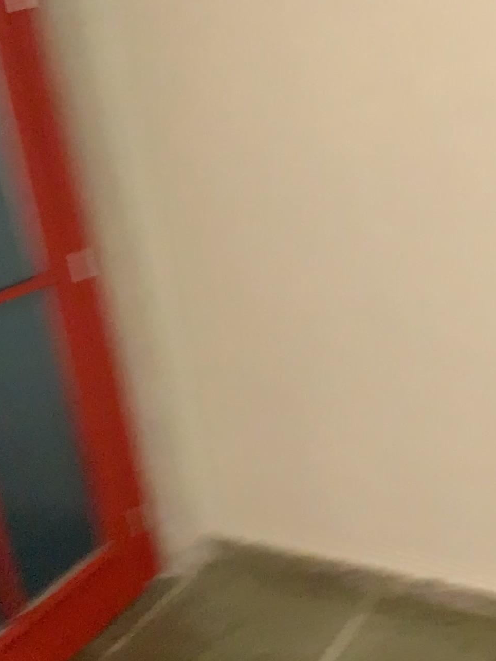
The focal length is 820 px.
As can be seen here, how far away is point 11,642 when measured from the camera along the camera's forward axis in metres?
2.34

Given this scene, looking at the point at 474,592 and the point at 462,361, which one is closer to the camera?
the point at 462,361

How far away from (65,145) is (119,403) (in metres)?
0.83

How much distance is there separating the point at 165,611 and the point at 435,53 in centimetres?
185

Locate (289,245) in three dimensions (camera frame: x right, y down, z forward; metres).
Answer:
(0.12, -0.24, 2.34)

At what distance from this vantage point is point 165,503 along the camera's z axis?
287 centimetres

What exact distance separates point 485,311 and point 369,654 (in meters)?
1.00

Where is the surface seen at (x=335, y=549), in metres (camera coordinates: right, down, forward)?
(0.28, 0.69, 2.63)

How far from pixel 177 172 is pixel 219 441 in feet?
2.95

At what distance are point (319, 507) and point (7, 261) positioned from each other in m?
1.20

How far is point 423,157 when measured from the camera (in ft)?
6.66

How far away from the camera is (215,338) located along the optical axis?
103 inches

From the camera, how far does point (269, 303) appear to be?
2.45 metres

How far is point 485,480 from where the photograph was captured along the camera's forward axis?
7.40 ft

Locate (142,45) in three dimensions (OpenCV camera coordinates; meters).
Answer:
(-0.31, -0.83, 2.38)

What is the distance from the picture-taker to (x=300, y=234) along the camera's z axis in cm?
231

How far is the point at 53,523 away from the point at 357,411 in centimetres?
97

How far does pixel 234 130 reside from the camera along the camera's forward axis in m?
2.31

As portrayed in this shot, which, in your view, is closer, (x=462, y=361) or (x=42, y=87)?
(x=462, y=361)

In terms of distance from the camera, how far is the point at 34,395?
243 cm
